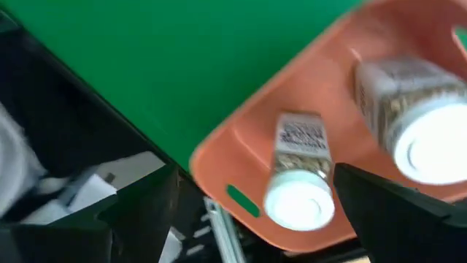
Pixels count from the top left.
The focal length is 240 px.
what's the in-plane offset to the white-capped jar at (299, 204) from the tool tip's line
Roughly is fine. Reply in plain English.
Aiming the tool tip at the white-capped jar at (299, 204) without moving forward requires 3 centimeters right and 3 centimeters down.

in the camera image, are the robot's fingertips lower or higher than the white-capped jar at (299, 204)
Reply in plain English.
In the camera image, the robot's fingertips appear higher than the white-capped jar at (299, 204).

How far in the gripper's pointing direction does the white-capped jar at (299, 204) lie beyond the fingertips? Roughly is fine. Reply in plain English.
The forward distance from the fingertips along the approach axis to the white-capped jar at (299, 204) is 2 centimeters.

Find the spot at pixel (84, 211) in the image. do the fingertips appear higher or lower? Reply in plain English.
In the image, the fingertips appear higher than the spot at pixel (84, 211).

